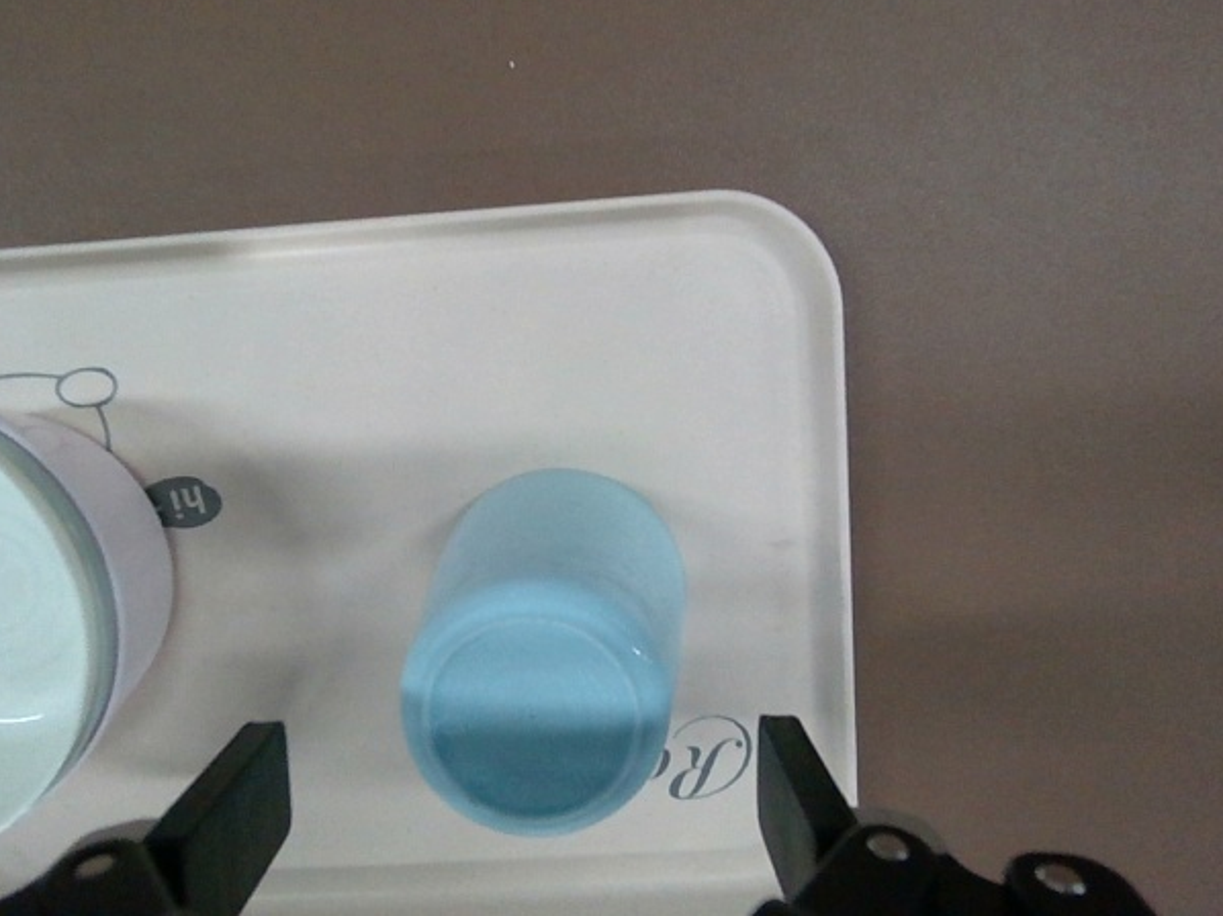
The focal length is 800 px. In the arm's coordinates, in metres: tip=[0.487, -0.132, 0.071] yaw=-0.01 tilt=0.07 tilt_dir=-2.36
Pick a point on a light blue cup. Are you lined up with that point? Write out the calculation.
Light blue cup: at (540, 669)
Going straight down, the gripper lands at: (527, 733)
Error right in the picture ≈ 0.004 m
Error up in the picture ≈ 0.017 m
Picture right, in the arm's axes = (cos(yaw), sin(yaw)) = (cos(-0.01), sin(-0.01)) = (1.000, -0.010)
Picture up, in the arm's axes = (-sin(yaw), cos(yaw)) = (0.010, 1.000)
Move = error right × picture right + error up × picture up = 0.004 × (1.000, -0.010) + 0.017 × (0.010, 1.000) = (0.004, 0.017) m
Goal = tip + move = (0.487, -0.132) + (0.004, 0.017) = (0.491, -0.115) m
Length of the move = √(0.004² + 0.017²) = 0.017 m
Lined up (within 0.02 m)? 0.017 < 0.02, so yes
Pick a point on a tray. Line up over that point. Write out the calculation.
Tray: at (313, 389)
Going straight down, the gripper lands at: (527, 733)
Error right in the picture ≈ -0.071 m
Error up in the picture ≈ 0.066 m
Picture right, in the arm's axes = (cos(yaw), sin(yaw)) = (cos(-0.01), sin(-0.01)) = (1.000, -0.010)
Picture up, in the arm's axes = (-sin(yaw), cos(yaw)) = (0.010, 1.000)
Move = error right × picture right + error up × picture up = -0.071 × (1.000, -0.010) + 0.066 × (0.010, 1.000) = (-0.070, 0.067) m
Goal = tip + move = (0.487, -0.132) + (-0.070, 0.067) = (0.417, -0.065) m
Length of the move = √((-0.070)² + 0.067²) = 0.097 m
Lined up before moving (within 0.02 m)? 0.097 ≥ 0.02, so no
